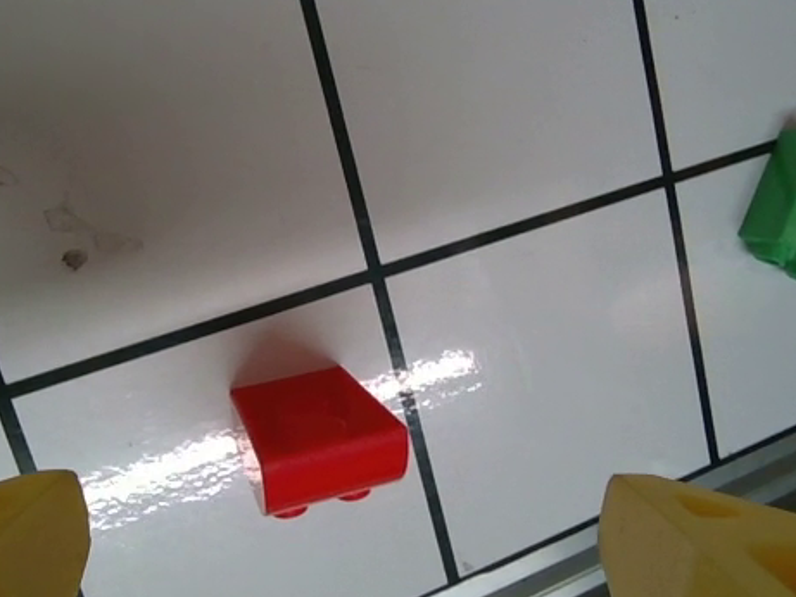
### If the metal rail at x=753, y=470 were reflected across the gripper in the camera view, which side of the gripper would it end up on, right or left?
left

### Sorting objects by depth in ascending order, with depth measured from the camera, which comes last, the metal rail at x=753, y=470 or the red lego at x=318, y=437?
the metal rail

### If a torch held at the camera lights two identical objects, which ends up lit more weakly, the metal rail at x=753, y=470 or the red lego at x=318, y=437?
the metal rail

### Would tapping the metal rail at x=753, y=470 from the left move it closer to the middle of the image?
no

